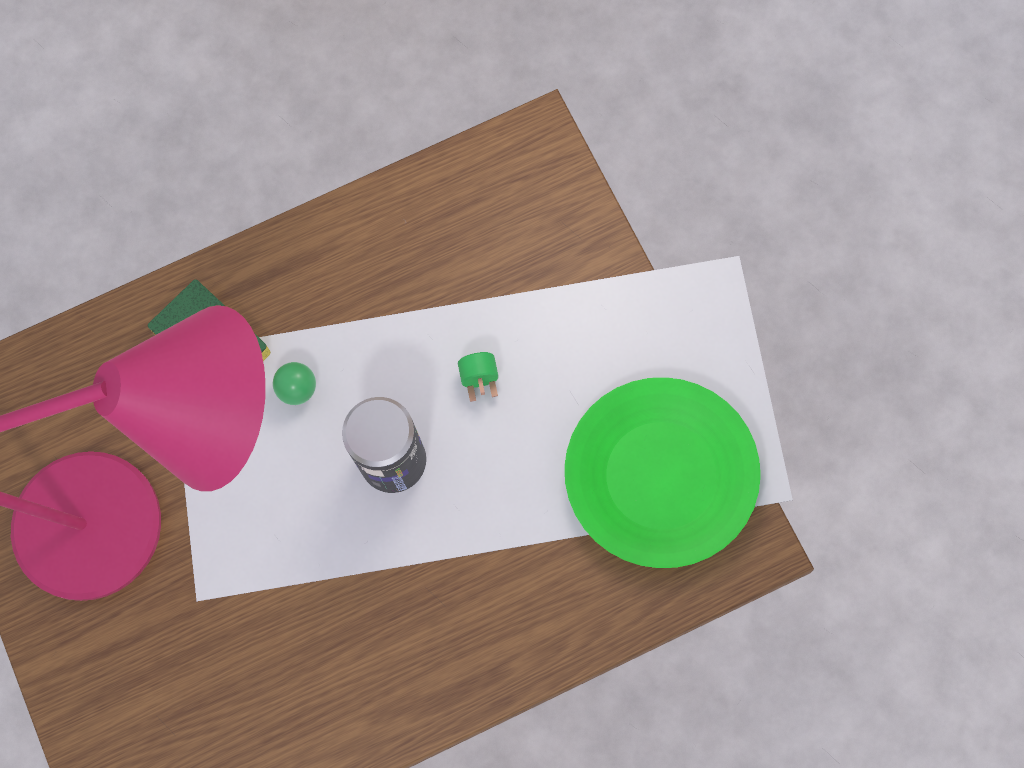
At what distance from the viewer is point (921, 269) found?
221.2cm

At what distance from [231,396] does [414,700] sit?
17.65 inches

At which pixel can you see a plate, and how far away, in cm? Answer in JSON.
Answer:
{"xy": [662, 472], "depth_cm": 150.5}

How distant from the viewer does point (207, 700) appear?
4.821 ft

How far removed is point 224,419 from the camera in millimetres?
1138

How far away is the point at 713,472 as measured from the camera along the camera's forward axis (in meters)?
1.502

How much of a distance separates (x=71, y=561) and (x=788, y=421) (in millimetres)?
1056

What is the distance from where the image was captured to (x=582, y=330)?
5.095ft

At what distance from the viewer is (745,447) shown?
4.897ft

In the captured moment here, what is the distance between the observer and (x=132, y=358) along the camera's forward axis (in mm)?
1133

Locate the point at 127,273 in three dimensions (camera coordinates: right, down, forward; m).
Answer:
(-0.564, -0.162, 2.269)

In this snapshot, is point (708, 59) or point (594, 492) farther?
point (708, 59)

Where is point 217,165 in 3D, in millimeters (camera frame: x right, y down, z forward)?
(-440, -327, 2310)

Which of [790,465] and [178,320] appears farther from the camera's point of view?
[790,465]

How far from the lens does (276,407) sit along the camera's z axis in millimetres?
1546

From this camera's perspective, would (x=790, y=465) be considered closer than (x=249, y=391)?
No

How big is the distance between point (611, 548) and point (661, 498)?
0.074 m

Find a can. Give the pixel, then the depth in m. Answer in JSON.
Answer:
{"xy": [384, 444], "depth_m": 1.404}

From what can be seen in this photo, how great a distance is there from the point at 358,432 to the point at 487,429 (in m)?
0.168
